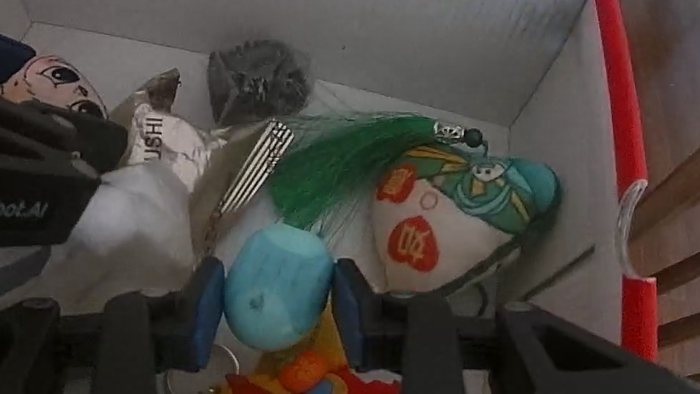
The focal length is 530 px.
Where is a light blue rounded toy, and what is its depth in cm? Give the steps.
Position in the image: (278, 283)
Opposite edges: (256, 347), (297, 228)
Span in the image = sqrt((297 - 256)^2 + (347 - 228)^2) = 126 px
Actual span ≈ 3.5 cm
Depth = focal length * actual span / span in the image = 530 * 3.5 / 126 = 14.7 cm
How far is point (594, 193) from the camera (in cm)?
14.4
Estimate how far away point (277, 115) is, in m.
0.223
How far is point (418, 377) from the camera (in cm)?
6.8
